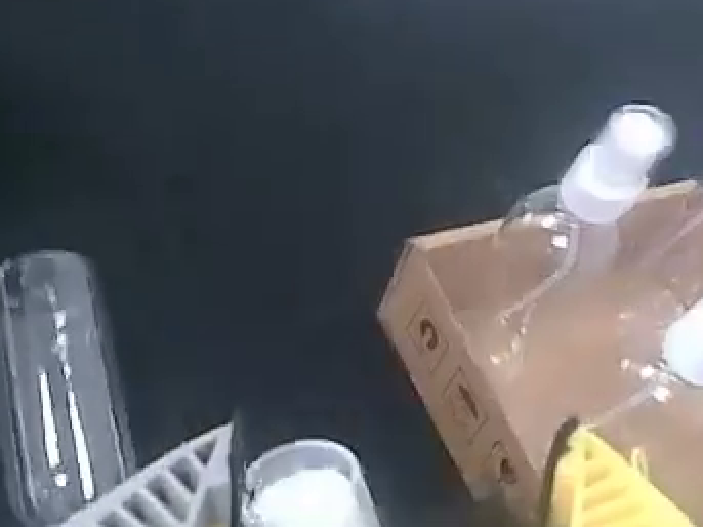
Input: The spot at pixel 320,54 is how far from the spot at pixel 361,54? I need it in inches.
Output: 0.9
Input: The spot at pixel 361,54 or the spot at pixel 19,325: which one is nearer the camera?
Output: spot at pixel 19,325
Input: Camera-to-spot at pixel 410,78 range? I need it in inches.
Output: 20.4
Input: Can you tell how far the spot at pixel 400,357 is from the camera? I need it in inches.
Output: 15.9
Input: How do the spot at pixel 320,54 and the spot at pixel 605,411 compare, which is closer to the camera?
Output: spot at pixel 605,411
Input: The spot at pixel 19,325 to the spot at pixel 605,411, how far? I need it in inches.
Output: 9.8
